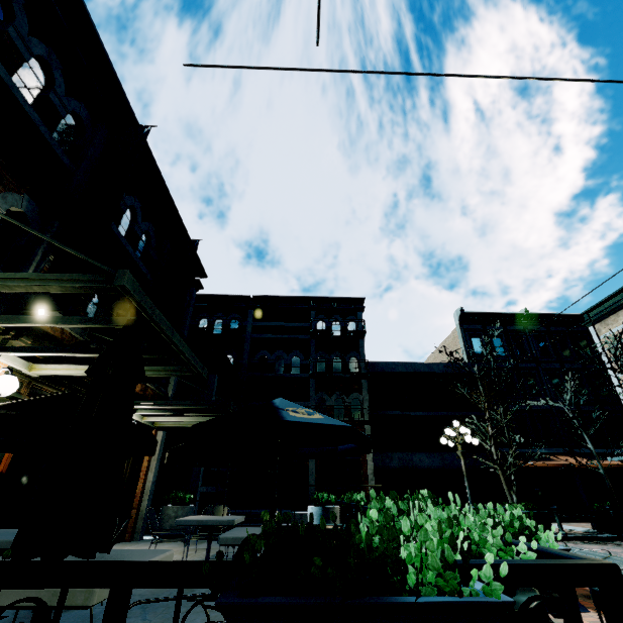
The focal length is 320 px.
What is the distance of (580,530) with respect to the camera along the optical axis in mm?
12318

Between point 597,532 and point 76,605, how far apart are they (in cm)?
1649

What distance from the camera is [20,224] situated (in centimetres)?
314

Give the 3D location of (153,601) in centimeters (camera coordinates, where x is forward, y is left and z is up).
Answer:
(236, 115, -212)

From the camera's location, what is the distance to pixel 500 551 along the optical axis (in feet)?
5.20

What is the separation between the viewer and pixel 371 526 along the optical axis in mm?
1209

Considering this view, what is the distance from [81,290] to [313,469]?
15.7 meters

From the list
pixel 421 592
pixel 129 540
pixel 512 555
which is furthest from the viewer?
pixel 129 540

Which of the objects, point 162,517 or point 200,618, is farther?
point 162,517

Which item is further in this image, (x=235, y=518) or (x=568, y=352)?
(x=568, y=352)

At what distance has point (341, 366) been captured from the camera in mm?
17810

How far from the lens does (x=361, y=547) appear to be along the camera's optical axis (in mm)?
1228

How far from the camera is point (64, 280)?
3243 mm

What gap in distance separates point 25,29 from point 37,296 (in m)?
4.61

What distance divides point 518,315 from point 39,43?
2835cm

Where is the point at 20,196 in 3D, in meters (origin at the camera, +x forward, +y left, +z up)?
(5.62, 4.97, 1.96)

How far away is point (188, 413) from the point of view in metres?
8.53

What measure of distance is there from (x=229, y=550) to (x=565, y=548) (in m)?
8.29

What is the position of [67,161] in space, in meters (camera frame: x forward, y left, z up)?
(6.58, 4.89, 3.01)

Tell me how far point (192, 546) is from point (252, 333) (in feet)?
41.5

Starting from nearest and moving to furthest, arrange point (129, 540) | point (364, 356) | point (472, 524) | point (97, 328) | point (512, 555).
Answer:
point (512, 555), point (472, 524), point (97, 328), point (129, 540), point (364, 356)

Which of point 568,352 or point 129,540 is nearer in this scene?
point 129,540

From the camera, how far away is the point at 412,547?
114cm
